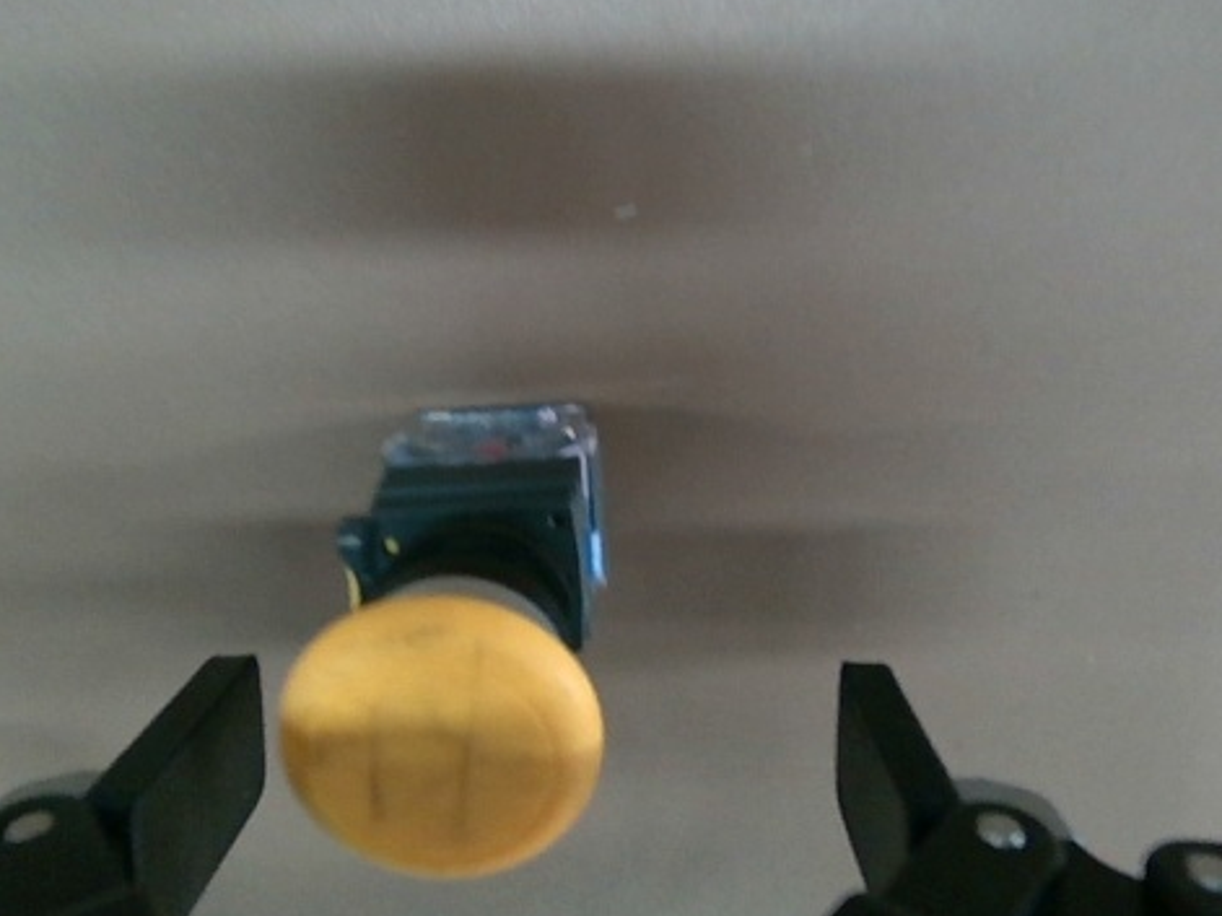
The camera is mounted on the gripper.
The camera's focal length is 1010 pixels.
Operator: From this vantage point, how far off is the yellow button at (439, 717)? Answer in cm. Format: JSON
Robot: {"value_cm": 11.6}
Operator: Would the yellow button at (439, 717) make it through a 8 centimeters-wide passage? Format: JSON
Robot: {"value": true}
